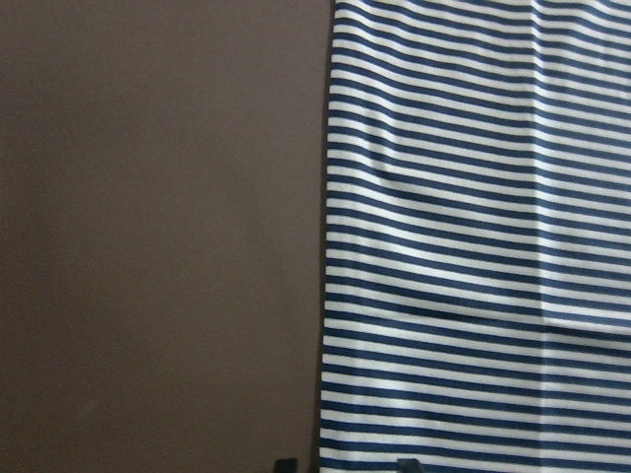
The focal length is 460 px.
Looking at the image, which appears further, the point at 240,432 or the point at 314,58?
the point at 314,58

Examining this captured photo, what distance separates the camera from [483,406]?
0.583 ft

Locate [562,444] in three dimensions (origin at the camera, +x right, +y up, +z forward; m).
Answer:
(0.097, -0.081, 0.180)

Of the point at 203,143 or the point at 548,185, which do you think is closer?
the point at 203,143

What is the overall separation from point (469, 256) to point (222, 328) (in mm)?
103

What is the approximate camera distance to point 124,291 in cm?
16.5

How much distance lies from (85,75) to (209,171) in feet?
0.19

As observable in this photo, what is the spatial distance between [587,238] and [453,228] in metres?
0.06

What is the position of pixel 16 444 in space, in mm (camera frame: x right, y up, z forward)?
(-102, -70, 154)

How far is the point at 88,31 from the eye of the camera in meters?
0.17

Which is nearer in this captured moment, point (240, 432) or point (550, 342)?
point (240, 432)

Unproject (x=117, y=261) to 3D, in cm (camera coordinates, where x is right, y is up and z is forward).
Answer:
(-7.2, -0.8, 16.6)

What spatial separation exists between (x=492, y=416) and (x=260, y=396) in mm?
90

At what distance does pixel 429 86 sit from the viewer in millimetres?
200

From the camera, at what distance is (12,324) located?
0.521 ft

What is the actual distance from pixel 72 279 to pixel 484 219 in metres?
0.16

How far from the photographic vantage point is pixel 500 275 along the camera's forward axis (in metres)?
0.19

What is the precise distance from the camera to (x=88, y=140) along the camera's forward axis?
169 mm

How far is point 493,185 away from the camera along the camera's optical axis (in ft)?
0.65

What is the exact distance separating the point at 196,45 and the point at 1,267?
4.25 inches

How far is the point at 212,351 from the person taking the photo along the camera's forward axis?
6.53 inches
